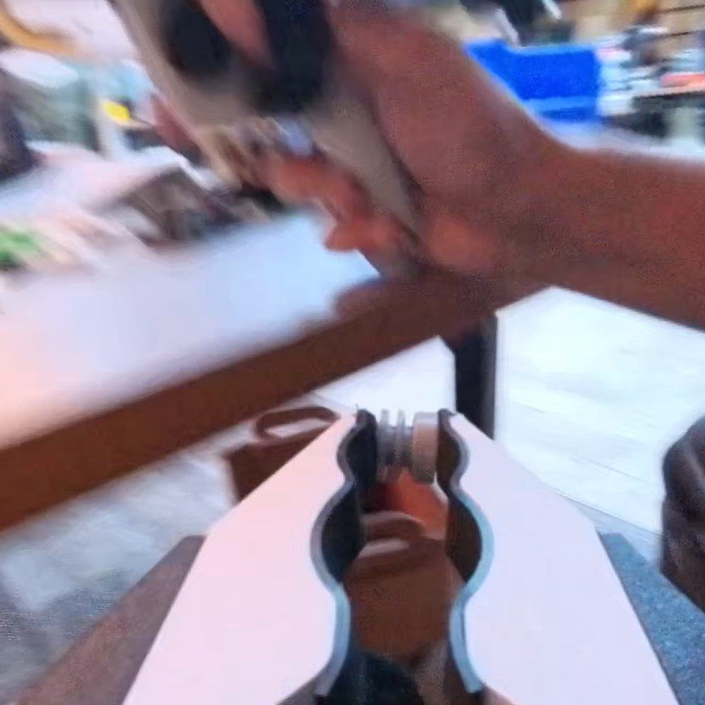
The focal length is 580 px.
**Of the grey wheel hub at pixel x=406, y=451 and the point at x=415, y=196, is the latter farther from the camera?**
Yep

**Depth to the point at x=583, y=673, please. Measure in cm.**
Approximately 6.3 cm

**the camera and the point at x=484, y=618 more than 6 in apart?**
Nope

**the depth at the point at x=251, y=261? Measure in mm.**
Approximately 325 mm

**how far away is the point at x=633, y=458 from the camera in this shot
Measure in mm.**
Approximately 1102 mm

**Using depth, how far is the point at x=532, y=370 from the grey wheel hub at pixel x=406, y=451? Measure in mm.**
Approximately 1513 mm

